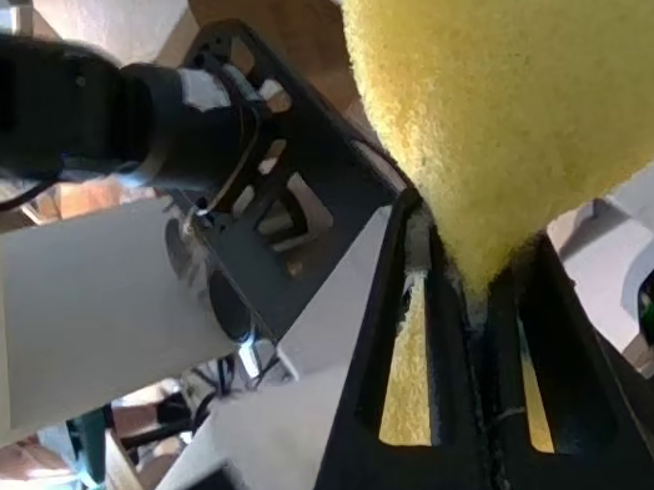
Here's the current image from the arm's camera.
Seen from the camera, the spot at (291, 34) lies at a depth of 152.3 cm.
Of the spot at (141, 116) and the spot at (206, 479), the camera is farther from the spot at (141, 116).
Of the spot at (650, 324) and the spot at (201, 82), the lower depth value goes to the spot at (201, 82).
